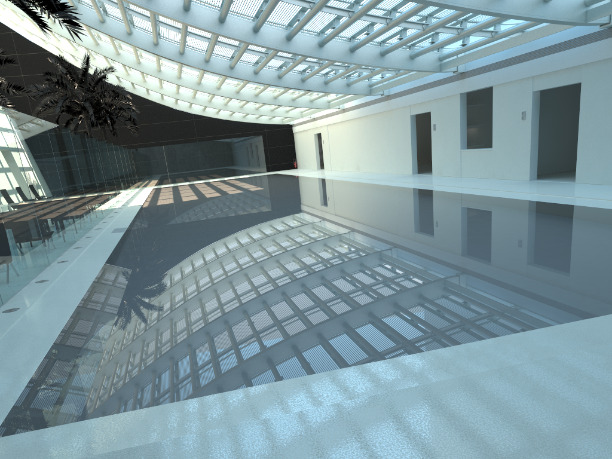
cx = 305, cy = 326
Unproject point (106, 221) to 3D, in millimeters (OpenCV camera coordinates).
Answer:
(-6227, -3271, 16229)

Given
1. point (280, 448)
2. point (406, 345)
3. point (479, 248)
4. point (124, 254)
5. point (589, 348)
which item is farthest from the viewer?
point (124, 254)

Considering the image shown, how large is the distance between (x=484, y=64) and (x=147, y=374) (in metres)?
15.2

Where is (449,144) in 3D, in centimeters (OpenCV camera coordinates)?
(496, -629, 1799)

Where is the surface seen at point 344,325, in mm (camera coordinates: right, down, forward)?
(352, -10, 4760)

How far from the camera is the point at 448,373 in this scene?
353 cm

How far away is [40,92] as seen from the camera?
24112 mm

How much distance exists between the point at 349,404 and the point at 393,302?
2.26 m

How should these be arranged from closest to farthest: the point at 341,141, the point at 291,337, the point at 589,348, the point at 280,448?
the point at 280,448
the point at 589,348
the point at 291,337
the point at 341,141

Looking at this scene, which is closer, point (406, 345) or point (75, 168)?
point (406, 345)

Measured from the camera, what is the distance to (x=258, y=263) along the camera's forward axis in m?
7.80

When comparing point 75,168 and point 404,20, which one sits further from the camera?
point 75,168

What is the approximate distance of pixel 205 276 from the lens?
7.36 metres

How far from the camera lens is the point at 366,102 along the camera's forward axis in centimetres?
2452

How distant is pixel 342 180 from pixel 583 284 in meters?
19.1

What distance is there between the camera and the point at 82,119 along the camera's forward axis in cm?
3132

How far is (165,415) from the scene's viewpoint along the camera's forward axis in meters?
3.43

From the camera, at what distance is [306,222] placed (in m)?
11.6

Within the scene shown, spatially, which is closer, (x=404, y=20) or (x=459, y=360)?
(x=459, y=360)

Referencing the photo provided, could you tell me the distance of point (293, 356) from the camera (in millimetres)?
4183

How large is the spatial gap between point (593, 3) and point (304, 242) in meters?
7.60

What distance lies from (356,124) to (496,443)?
26.2 meters

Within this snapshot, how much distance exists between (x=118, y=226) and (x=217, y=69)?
905cm
